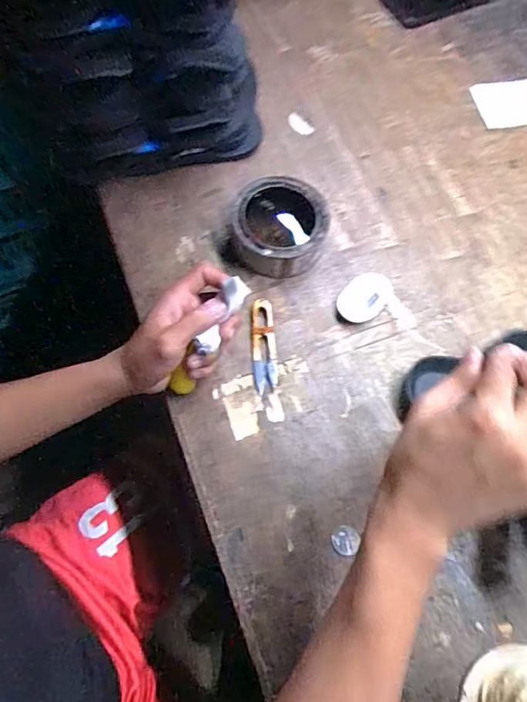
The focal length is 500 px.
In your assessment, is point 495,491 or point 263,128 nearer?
point 495,491

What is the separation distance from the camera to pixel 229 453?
475 mm

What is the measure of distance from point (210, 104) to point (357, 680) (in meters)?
0.516

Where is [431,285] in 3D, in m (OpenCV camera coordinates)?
(0.190, -0.075, 0.566)

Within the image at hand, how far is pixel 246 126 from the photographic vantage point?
1.910 ft

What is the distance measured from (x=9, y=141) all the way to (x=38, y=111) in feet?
0.166

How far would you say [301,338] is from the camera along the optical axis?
531 mm

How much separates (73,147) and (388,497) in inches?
18.63

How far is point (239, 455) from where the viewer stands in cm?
47.6

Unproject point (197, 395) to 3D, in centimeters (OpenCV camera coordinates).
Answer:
(-6.5, 4.4, 49.7)

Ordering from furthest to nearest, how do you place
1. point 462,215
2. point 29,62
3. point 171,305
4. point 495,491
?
point 462,215
point 29,62
point 171,305
point 495,491

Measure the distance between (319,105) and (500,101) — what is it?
249 mm

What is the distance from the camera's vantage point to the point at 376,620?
0.311 metres

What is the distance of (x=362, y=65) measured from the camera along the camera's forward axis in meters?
0.694

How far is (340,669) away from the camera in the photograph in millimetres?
305

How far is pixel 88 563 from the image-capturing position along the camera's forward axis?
0.543m

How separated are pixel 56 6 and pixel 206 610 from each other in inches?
27.45

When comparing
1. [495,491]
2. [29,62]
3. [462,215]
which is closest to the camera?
[495,491]

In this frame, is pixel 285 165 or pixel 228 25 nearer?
pixel 228 25

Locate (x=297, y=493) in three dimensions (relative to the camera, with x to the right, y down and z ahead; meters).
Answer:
(0.031, 0.133, 0.466)

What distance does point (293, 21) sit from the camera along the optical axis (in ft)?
2.334

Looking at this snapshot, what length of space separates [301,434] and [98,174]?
1.223ft

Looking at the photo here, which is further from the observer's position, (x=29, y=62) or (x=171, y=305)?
(x=29, y=62)
